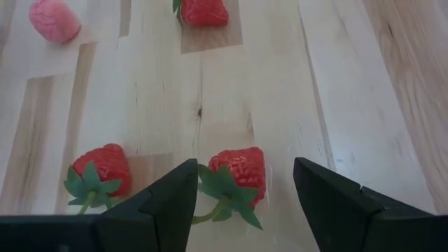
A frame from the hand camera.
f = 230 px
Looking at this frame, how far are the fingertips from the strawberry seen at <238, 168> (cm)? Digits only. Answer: 0.4
